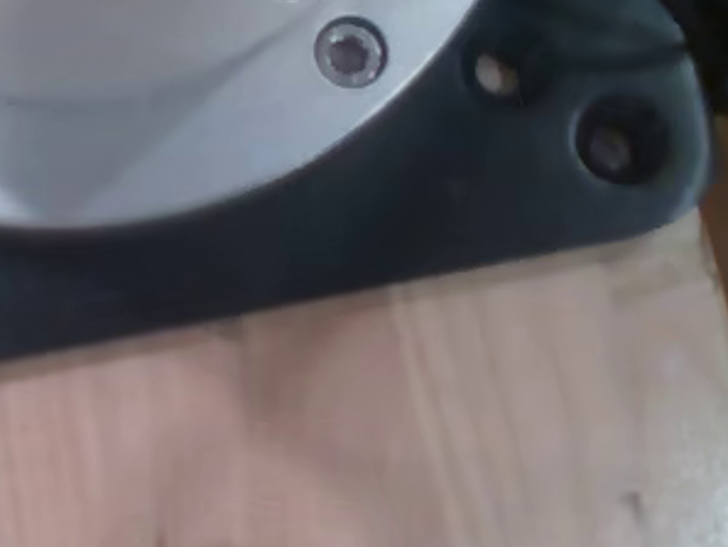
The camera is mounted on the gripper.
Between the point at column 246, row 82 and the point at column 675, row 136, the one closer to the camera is the point at column 246, row 82.
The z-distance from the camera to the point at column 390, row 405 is 7.5 in.
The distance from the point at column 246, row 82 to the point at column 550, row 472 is 2.8 in.
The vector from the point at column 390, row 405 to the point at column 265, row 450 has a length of 0.7 in.
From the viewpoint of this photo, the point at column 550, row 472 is 7.6 in away.
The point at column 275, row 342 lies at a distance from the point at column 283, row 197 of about 0.9 in.
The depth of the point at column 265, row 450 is 7.4 in.
